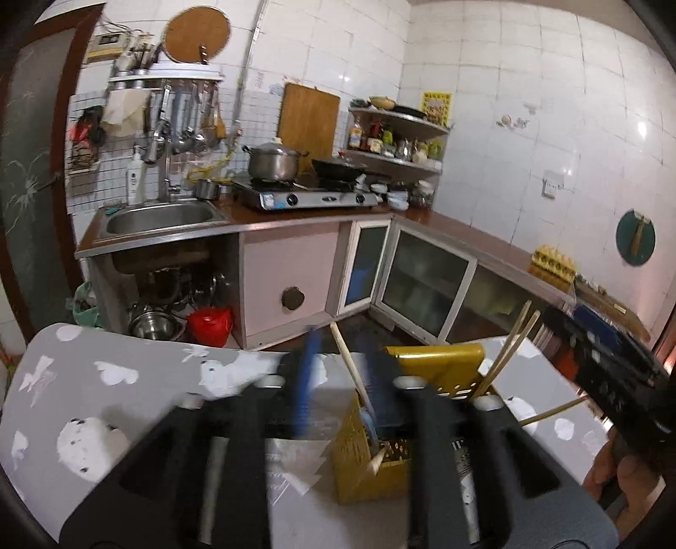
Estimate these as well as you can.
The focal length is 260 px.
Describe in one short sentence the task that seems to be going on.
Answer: Sticks or utensils seem to be being placed in or taken out of a slotted holder with a gripper.
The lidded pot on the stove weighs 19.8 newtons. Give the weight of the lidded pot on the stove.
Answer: 19.8 newtons
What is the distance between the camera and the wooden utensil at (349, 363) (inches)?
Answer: 7.3
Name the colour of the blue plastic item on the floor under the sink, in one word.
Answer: Red
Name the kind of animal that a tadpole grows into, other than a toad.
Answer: A frog
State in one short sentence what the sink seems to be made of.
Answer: The sink seems to be made of stainless steel.
